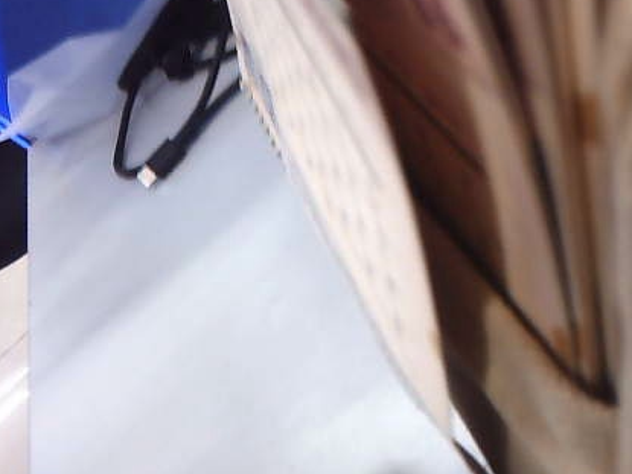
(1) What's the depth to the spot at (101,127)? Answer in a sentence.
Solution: The z-distance from the camera to the spot at (101,127) is 41.4 cm.
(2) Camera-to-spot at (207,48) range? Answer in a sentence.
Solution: The camera's distance to the spot at (207,48) comes out to 36.8 cm.
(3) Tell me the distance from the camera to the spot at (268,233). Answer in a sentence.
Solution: The image puts the spot at (268,233) at a depth of 25.3 cm.
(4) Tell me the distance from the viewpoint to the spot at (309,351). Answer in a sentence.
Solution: The camera sees the spot at (309,351) at a depth of 20.8 cm.
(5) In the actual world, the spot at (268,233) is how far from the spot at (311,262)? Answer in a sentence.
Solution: The distance from the spot at (268,233) to the spot at (311,262) is 3.0 cm.
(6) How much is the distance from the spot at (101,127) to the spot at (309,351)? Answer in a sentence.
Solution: The spot at (309,351) lies at a distance from the spot at (101,127) of about 25.8 cm.
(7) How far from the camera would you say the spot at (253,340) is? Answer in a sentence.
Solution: In camera coordinates, the spot at (253,340) has a depth of 22.8 cm.
